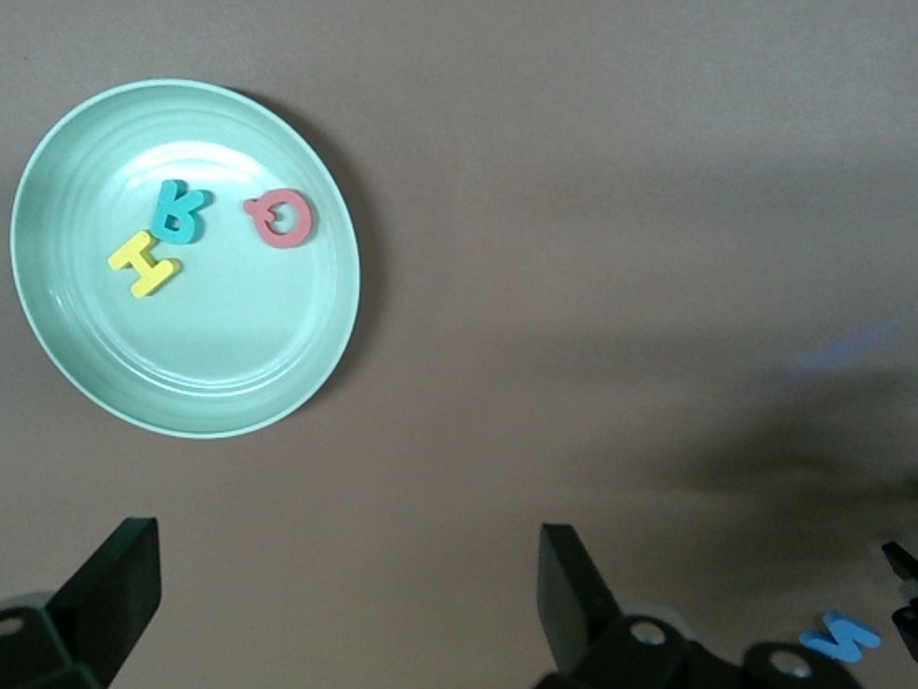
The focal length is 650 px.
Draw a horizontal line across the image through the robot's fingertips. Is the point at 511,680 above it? No
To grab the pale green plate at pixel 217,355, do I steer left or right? Left
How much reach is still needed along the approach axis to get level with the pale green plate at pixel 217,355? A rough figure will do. About 22 centimeters
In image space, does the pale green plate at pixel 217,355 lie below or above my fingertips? Above
